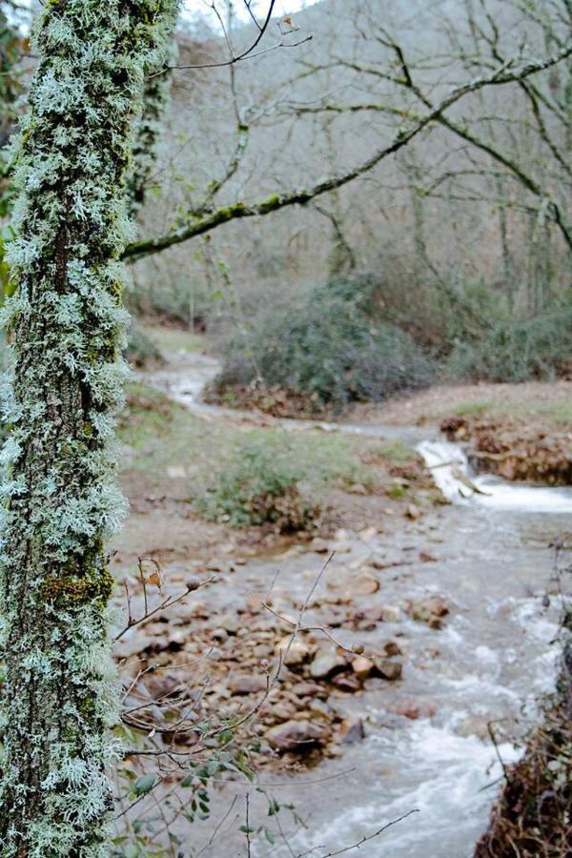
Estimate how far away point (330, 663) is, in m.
4.508
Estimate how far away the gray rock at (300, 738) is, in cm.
381.4
